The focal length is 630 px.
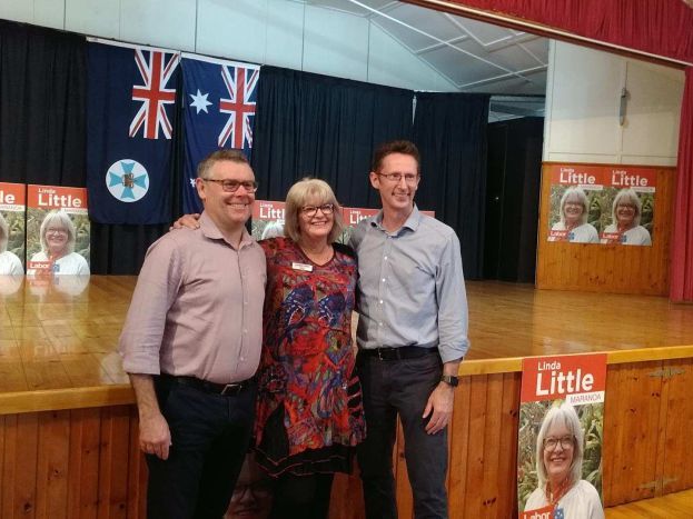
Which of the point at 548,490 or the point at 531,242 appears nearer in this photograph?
the point at 548,490

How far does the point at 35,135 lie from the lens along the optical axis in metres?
6.49

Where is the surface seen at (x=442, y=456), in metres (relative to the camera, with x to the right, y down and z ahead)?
(0.29, 0.61, 1.94)

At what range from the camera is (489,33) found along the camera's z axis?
7.40 meters

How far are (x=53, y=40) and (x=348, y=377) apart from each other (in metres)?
6.06

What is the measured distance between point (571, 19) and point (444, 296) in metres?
3.89

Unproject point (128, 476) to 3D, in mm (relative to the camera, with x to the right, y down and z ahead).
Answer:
(-707, 703, 2047)

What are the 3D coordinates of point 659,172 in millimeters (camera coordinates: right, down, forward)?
(3428, -952, 6939)

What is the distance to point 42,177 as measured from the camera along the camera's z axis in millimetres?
6550

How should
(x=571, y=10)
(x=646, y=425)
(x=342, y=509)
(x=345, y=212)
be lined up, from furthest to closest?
(x=345, y=212) > (x=571, y=10) > (x=646, y=425) > (x=342, y=509)

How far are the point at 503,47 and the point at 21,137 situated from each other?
5.46 meters

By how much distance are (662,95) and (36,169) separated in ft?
22.0

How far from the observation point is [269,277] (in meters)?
1.80

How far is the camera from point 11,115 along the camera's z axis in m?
6.36

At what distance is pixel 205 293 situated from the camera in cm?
161

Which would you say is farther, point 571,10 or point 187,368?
point 571,10

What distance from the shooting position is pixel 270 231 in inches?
294

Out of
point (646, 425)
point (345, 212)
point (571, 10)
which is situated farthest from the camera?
point (345, 212)

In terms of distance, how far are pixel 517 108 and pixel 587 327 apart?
6057 millimetres

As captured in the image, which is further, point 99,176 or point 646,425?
point 99,176

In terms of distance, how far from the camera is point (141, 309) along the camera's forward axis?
5.06ft

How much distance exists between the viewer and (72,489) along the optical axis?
1.96 meters

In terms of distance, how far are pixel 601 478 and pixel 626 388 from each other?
1.47 ft
